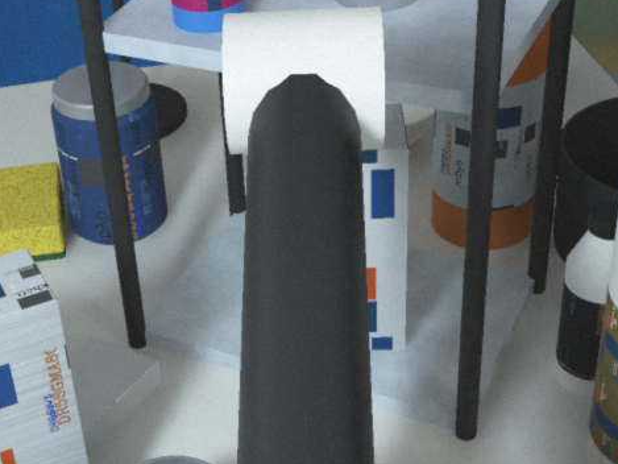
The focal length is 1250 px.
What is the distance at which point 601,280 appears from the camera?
0.862 metres

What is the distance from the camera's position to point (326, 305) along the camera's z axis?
0.512 m

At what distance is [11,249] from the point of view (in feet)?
3.495

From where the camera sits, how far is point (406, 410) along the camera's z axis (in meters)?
0.902

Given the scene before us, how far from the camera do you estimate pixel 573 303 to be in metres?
0.884

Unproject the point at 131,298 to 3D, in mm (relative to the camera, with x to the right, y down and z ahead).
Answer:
(-136, 51, 948)

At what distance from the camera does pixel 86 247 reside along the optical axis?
1.094 m

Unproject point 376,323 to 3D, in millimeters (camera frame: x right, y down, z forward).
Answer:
(50, 68, 930)

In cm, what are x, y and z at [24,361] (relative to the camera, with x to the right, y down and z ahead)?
(-16.5, 7.5, 71.3)

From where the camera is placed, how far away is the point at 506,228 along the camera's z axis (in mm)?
1062

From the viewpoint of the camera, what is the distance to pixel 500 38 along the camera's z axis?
710 millimetres

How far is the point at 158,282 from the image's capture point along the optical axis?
104.8 cm
